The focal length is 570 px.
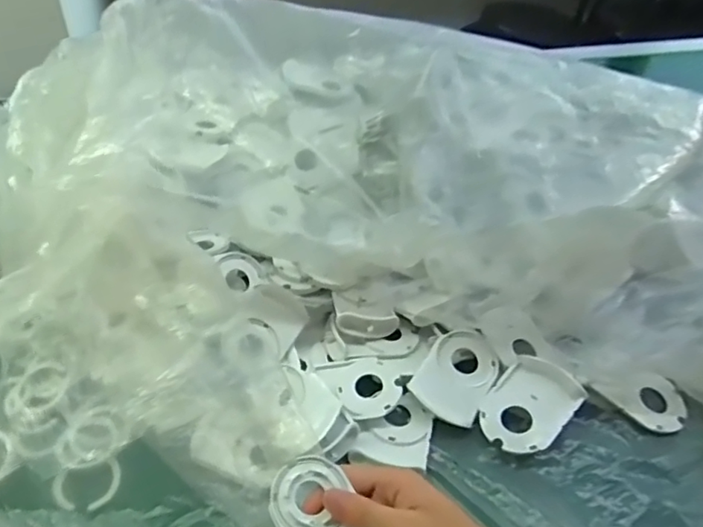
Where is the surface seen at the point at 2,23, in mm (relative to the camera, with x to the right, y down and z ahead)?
(-750, -517, 1139)

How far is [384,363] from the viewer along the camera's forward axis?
494 mm

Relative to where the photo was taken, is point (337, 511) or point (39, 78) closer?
point (337, 511)

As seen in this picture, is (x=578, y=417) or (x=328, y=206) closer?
(x=578, y=417)

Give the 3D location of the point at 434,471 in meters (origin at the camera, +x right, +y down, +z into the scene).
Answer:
(0.061, 0.161, 0.447)

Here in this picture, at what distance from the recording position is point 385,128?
0.567 meters

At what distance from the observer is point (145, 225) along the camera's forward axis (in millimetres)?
488

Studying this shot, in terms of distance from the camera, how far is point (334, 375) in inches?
19.54

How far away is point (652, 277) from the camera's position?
0.552 m

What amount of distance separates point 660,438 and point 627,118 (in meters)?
0.286

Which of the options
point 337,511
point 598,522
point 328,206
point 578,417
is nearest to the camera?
point 337,511

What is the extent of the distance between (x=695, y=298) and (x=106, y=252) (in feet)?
1.670

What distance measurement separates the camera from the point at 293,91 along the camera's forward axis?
2.117 ft

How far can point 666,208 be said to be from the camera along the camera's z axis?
0.579m

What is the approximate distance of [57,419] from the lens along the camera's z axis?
0.453 m

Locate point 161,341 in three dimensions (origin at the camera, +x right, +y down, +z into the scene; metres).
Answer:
(-0.158, 0.064, 0.449)

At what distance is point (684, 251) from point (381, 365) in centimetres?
29.4

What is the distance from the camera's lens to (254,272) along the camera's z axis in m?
0.533

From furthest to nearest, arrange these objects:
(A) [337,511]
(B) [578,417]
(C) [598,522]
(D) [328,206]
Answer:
(D) [328,206], (B) [578,417], (C) [598,522], (A) [337,511]

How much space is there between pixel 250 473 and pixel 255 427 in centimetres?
3.9

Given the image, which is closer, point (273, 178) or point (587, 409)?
point (587, 409)

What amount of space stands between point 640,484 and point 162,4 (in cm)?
67.8

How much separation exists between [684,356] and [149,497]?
43.7 cm
